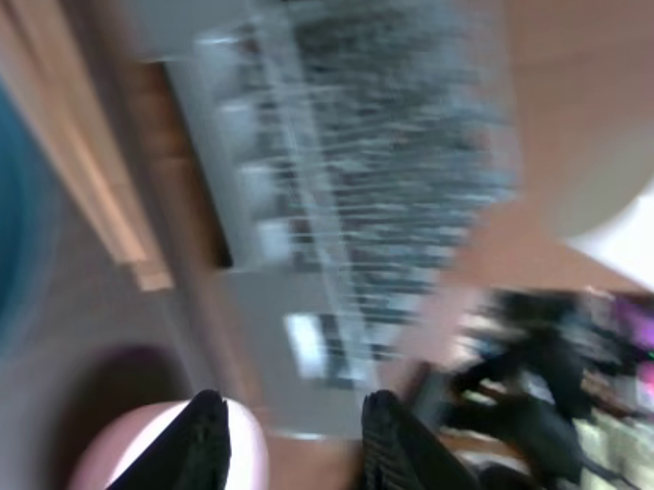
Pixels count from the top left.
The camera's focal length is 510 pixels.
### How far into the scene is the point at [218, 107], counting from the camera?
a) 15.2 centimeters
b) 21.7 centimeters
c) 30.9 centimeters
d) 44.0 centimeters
c)

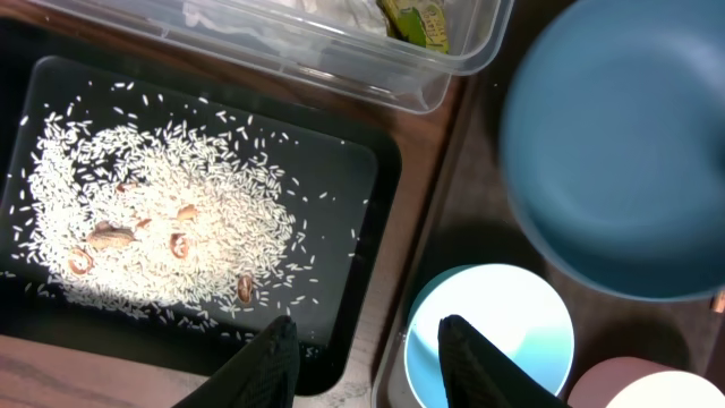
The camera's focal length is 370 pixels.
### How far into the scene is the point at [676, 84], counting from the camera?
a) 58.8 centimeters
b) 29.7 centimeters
b)

